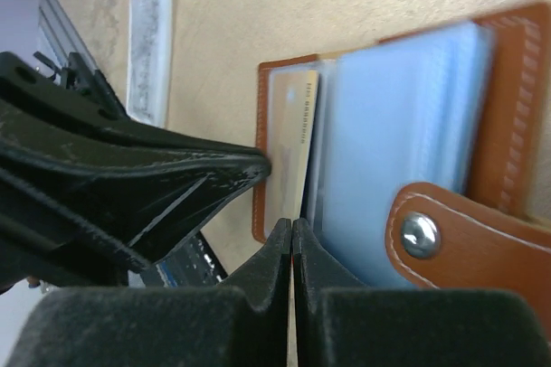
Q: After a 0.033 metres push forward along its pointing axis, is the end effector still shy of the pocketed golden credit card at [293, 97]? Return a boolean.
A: true
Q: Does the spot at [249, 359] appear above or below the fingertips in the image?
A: below
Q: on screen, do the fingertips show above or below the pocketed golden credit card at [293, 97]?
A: below
